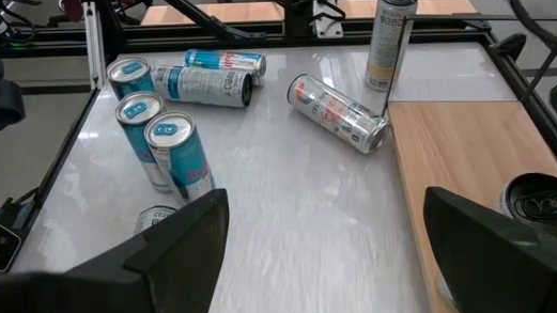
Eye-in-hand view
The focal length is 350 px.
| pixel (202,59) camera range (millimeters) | 580 |
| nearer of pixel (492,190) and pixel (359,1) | pixel (492,190) |
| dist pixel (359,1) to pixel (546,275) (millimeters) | 805 |
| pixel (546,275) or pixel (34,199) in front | pixel (546,275) |
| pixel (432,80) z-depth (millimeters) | 598 |
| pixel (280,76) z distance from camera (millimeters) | 627 |
